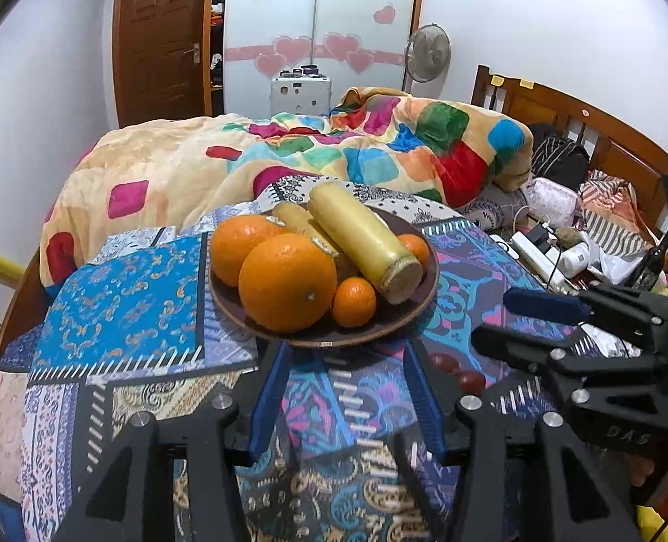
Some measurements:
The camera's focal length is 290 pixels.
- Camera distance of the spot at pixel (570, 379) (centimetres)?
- 8 cm from the camera.
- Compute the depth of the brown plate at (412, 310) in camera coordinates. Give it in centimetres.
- About 19 cm from the camera.
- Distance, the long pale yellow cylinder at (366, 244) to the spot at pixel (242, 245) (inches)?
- ~3 in
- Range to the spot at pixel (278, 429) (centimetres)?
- About 15 cm.
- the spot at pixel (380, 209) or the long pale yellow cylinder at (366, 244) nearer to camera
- The long pale yellow cylinder at (366, 244) is closest.
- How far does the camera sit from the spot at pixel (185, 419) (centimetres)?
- About 7 cm from the camera.
